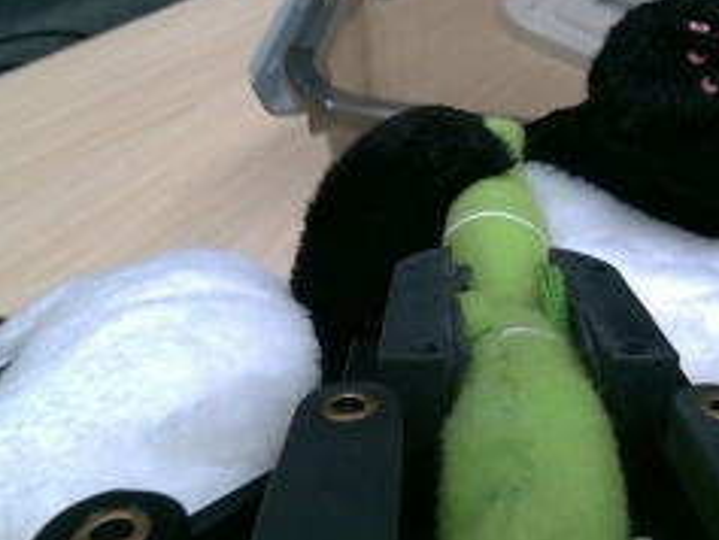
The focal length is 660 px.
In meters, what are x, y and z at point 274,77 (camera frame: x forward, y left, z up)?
(0.276, 0.034, 0.079)

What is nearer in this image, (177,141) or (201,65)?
(177,141)

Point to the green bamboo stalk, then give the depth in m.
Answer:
[517,411], 0.069 m

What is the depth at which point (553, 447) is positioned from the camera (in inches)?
2.54

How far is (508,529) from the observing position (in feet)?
0.19

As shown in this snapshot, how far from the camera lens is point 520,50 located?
0.35 metres

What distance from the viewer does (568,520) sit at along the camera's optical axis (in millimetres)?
59

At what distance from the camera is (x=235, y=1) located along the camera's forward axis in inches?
20.89

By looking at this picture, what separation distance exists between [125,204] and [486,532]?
0.36 meters

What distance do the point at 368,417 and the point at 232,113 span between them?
0.39 metres

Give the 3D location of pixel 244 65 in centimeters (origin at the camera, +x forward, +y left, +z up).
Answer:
(47.4, 7.8, 14.3)

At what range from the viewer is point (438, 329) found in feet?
0.28

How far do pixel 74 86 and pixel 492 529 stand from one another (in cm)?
47.0

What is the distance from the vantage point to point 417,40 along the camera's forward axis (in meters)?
0.36

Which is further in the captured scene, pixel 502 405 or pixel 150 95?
pixel 150 95

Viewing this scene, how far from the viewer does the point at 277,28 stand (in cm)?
29.3

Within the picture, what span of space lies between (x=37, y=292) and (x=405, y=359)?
317 mm

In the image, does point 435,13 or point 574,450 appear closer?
point 574,450
